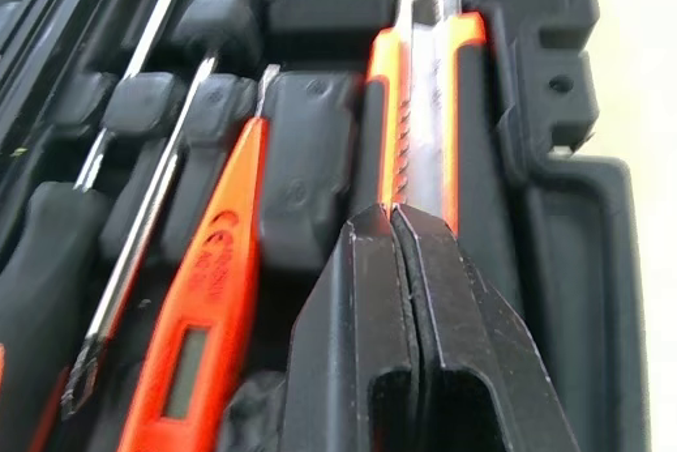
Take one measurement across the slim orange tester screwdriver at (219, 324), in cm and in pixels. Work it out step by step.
Actual span ≈ 1.8 cm
Edge pixels: (164, 307), (249, 334)
Apparent span = √((249 − 164)² + (334 − 307)²) = 89 px
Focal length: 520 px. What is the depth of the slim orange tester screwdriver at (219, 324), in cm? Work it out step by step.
Distance from the camera = focal length × actual span / apparent span = 520 × 1.8 / 89 = 10.5 cm
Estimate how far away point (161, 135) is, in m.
0.131
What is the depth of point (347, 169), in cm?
11.5
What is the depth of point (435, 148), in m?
0.117
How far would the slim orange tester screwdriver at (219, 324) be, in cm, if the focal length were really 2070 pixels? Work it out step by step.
Distance from the camera = focal length × actual span / apparent span = 2070 × 1.8 / 89 = 41.9 cm
